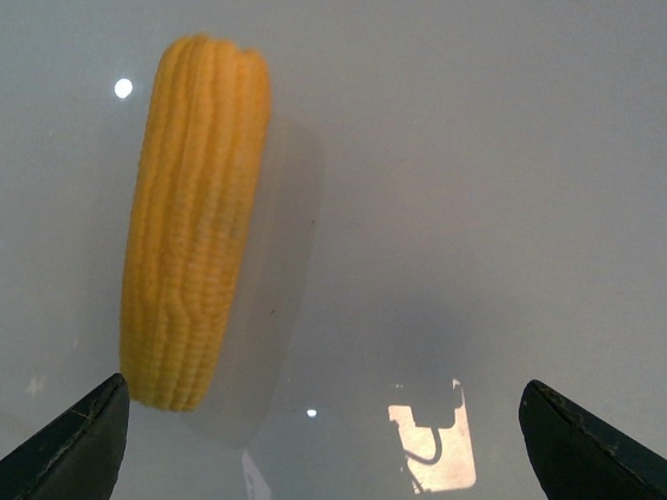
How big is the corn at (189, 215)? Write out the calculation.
Actual size ≈ 14.5 cm
Edge pixels: (155, 406), (222, 41)
Size in pixels = √((222 − 155)² + (406 − 41)²) = 371 px
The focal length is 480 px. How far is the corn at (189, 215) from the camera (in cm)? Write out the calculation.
Depth = focal length × actual size ÷ size in pixels = 480 × 14.5 ÷ 371 = 18.8 cm
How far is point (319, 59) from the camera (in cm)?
23.2
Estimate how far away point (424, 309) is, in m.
0.218
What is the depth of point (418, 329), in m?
0.218
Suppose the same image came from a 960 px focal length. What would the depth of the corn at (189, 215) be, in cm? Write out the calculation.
Depth = focal length × actual size ÷ size in pixels = 960 × 14.5 ÷ 371 = 37.5 cm
